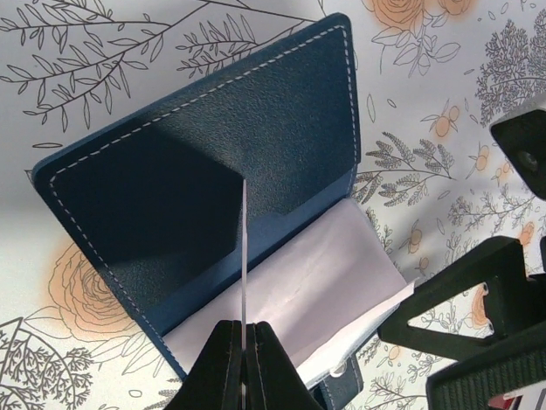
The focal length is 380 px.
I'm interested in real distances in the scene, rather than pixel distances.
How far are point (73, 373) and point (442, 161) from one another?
201mm

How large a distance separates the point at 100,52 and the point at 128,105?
0.055 ft

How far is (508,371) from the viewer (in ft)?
0.376

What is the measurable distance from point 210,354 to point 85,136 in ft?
0.253

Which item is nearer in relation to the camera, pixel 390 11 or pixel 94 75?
pixel 94 75

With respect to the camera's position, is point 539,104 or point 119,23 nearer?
point 119,23

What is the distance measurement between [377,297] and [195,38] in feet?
0.412

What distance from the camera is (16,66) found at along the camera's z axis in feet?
0.317

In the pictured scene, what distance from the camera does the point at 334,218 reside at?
0.160 metres

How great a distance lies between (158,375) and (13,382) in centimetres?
4.9

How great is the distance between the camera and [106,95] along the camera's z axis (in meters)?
0.111

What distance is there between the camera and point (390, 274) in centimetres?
16.9

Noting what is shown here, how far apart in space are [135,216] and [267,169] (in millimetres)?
46

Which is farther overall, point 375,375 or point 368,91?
point 375,375

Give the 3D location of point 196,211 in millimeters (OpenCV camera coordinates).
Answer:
(-25, 2, 120)

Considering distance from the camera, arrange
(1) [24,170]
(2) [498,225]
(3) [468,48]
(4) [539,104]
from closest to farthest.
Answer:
(1) [24,170] → (4) [539,104] → (3) [468,48] → (2) [498,225]

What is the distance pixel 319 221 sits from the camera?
0.513 ft

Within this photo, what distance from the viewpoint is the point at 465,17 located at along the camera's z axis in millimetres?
200

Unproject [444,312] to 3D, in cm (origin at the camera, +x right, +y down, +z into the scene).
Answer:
(10.8, 6.8, 24.9)

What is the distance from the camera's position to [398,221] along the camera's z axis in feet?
0.668

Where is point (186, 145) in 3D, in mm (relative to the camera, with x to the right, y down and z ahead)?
(-26, -18, 111)

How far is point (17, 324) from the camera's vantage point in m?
0.109

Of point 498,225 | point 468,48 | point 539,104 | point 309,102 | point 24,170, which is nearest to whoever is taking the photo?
point 24,170
